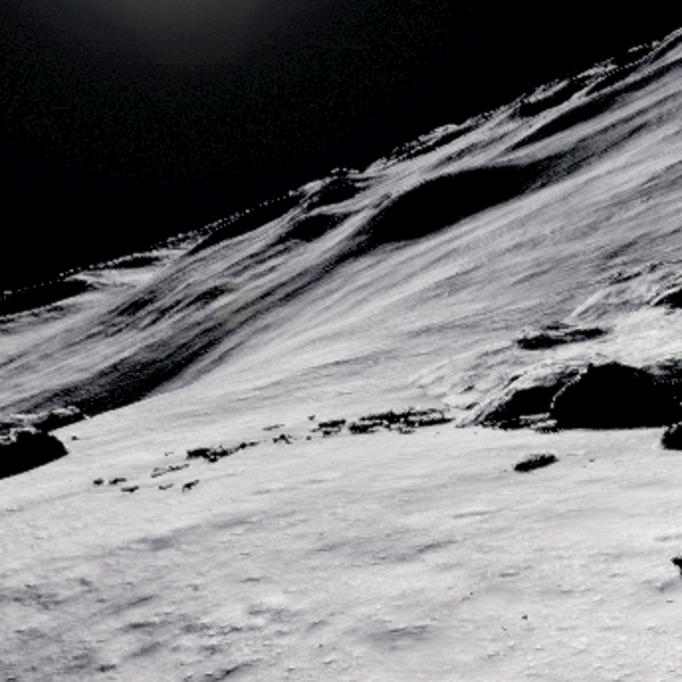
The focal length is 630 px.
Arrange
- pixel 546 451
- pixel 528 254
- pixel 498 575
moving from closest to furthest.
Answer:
pixel 498 575 → pixel 546 451 → pixel 528 254

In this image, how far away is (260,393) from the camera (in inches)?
1874

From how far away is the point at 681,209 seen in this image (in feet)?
228

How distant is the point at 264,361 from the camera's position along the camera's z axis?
69.8 metres

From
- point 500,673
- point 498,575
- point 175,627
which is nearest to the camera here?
point 500,673

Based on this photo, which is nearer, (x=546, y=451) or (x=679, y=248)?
(x=546, y=451)

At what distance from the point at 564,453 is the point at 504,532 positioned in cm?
541

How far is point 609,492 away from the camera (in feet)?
38.5

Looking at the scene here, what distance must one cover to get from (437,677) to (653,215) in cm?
7253

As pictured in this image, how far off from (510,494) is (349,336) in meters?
55.5

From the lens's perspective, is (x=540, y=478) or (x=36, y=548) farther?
(x=36, y=548)

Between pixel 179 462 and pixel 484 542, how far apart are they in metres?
19.2

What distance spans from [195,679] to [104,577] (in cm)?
604

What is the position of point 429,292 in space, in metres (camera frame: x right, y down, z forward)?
(10.02, -5.06, 79.95)

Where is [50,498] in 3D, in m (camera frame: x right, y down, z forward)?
(-12.06, 6.57, 24.30)

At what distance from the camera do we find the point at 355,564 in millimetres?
11369

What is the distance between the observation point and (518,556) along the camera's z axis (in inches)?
390

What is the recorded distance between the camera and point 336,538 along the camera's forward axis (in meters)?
12.8

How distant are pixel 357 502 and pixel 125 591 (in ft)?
18.9

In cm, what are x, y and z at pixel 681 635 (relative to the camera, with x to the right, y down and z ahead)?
(357, 318, 688)

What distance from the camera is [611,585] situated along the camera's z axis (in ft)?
27.5

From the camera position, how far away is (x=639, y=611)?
7.58 metres

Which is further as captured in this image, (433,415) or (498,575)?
(433,415)
